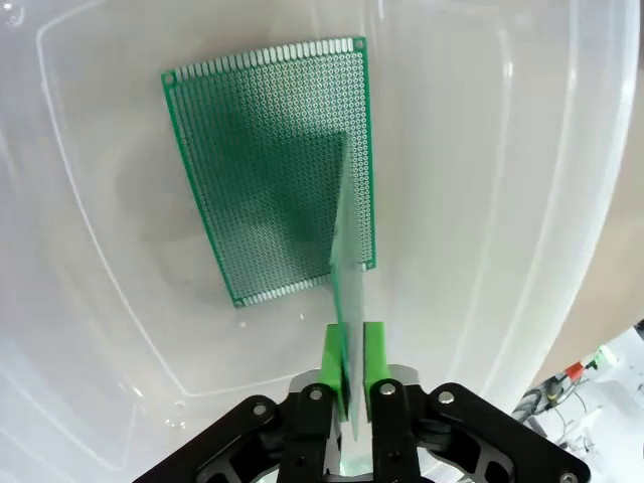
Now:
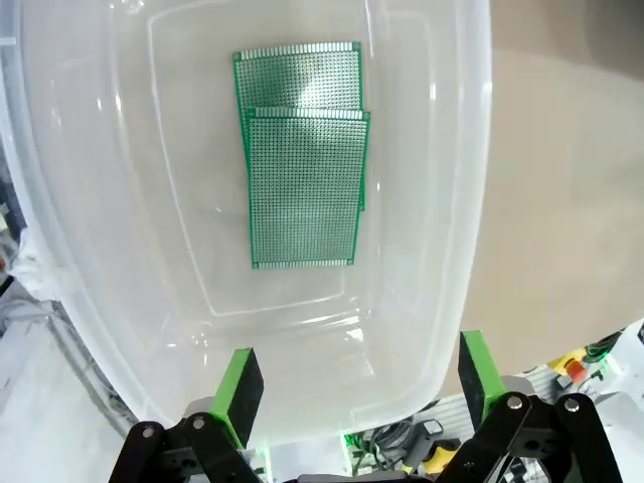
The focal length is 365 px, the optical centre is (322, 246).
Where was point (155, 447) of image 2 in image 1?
on the gripper
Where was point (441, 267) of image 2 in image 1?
[481, 378]
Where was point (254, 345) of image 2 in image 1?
hidden
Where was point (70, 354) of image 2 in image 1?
hidden
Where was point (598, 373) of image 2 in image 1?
[592, 363]
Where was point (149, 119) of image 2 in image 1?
[57, 180]
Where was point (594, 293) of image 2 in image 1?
[605, 307]
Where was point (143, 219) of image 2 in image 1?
[78, 307]
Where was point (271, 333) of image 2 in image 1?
hidden
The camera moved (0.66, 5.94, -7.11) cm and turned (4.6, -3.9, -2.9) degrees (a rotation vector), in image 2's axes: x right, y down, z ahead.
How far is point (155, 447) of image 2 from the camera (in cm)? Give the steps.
In image 1: it moves with the camera, so can't triangulate
Depth ~ 8.1 cm
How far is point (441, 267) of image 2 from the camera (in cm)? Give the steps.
In image 1: (481, 378)
Lens distortion: too large to triangulate
Depth ~ 20.1 cm
